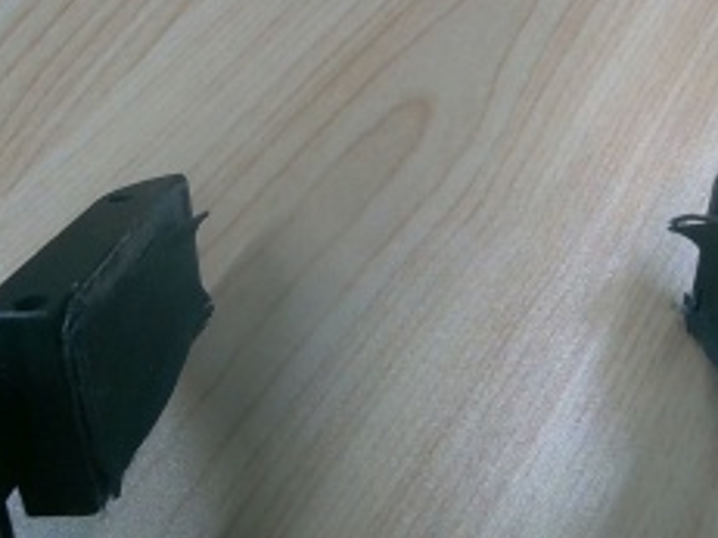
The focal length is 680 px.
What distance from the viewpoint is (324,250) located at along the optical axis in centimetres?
11.1

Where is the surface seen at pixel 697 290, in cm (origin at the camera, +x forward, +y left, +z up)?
(9.6, -5.0, -0.3)

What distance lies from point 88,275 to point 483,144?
7.2cm

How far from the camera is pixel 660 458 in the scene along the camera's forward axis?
3.81 inches

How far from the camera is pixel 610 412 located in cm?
10.0

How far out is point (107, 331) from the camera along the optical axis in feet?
0.23

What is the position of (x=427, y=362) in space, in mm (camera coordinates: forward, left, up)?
(104, -11, -14)

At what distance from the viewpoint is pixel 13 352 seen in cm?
6.5

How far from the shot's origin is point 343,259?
110mm

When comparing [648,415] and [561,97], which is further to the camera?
[561,97]

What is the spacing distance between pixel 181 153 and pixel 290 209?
0.074 feet

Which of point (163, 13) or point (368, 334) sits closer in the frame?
point (368, 334)

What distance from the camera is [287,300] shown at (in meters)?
0.11

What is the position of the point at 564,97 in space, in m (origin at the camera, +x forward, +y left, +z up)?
(0.120, -0.038, 0.031)

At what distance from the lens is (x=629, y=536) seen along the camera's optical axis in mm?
93

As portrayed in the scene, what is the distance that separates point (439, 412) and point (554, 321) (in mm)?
23

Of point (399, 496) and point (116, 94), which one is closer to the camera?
point (399, 496)

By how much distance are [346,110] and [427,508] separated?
68 millimetres

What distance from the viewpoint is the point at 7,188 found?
0.12 metres

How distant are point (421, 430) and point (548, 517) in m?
0.02
